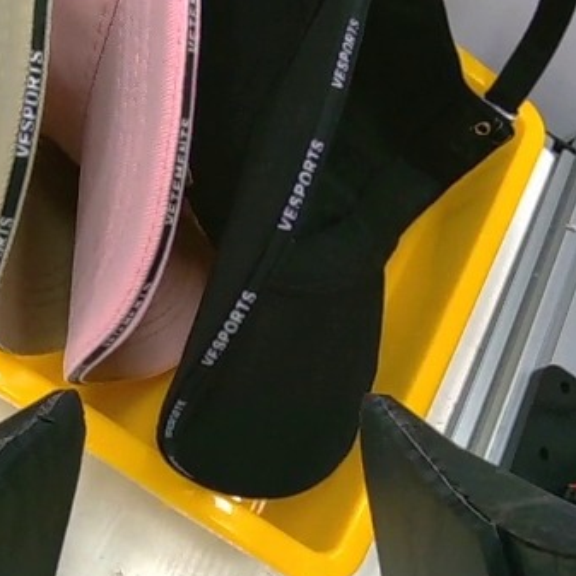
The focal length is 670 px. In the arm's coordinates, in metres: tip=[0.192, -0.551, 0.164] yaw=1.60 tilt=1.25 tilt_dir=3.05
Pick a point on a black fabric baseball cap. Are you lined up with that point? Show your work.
Black fabric baseball cap: pixel (346, 164)
Spot straight below the gripper: (179, 436)
Error right in the image ~ 0.103 m
Error up in the image ~ 0.162 m
Image right, in the arm's axes = (cos(yaw), sin(yaw)) = (cos(1.60), sin(1.60)) = (-0.029, 1.000)
Image up, in the arm's axes = (-sin(yaw), cos(yaw)) = (-1.000, -0.029)
Move = error right * image right + error up * image up = 0.103 * (-0.029, 1.000) + 0.162 * (-1.000, -0.029) = (-0.165, 0.098) m
New position = tip + move = (0.192, -0.551) + (-0.165, 0.098) = (0.027, -0.453) m
Distance to move = sqrt((-0.165)**2 + 0.098**2) = 0.192 m
Lined up (within 0.02 m)? 0.192 >= 0.02, so no
